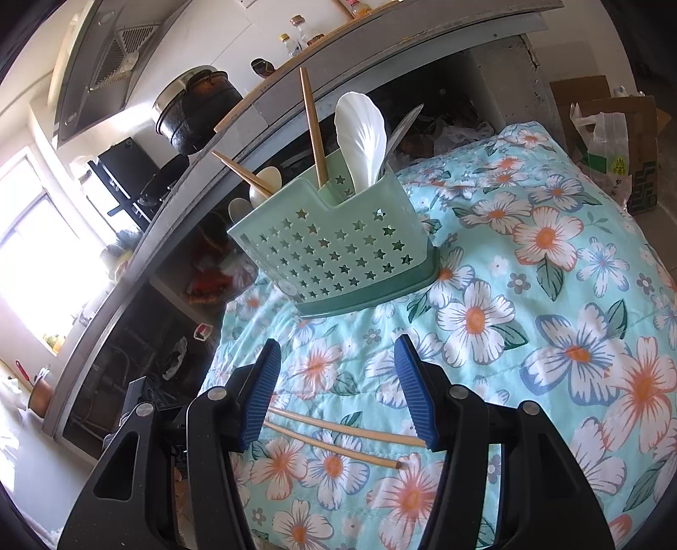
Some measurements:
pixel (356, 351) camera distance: 23 centimeters
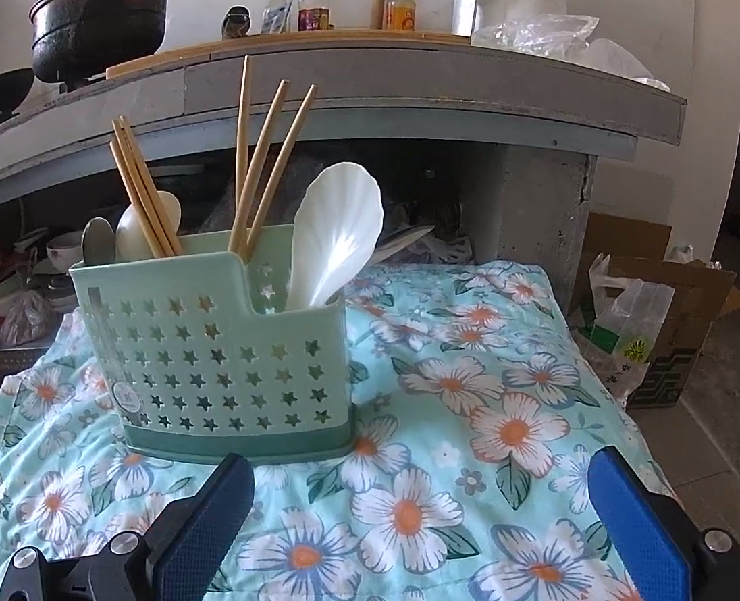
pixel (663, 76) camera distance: 83 centimeters
